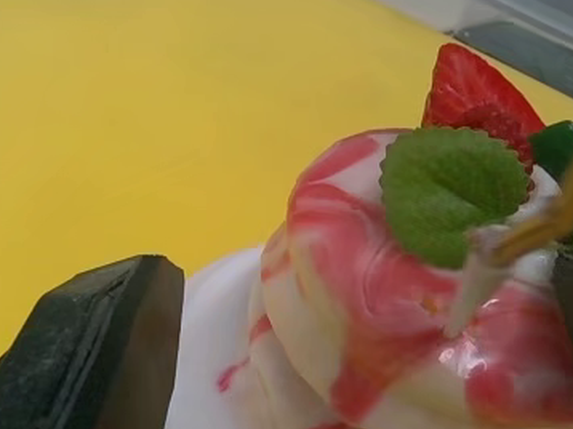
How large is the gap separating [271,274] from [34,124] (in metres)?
0.153

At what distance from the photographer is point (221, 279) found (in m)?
0.175

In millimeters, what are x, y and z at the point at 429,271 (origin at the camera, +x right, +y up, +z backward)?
(24, -9, -103)

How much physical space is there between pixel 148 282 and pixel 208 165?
0.169m

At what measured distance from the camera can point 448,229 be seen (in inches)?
4.05

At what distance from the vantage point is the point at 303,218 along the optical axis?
120 millimetres

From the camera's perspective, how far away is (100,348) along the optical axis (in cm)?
6.6

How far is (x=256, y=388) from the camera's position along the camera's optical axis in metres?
0.137

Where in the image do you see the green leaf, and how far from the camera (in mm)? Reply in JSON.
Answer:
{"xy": [455, 184], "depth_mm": 103}

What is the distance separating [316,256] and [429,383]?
0.096 feet

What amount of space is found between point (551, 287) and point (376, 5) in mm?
429

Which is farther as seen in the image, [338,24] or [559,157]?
[338,24]

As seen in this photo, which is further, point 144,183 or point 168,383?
point 144,183

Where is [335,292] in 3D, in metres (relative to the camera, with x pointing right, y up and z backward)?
(0.008, -0.013, -0.109)

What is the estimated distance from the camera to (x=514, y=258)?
98mm

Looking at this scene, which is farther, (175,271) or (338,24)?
(338,24)

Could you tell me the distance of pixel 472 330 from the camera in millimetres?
102

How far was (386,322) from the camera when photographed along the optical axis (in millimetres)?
103
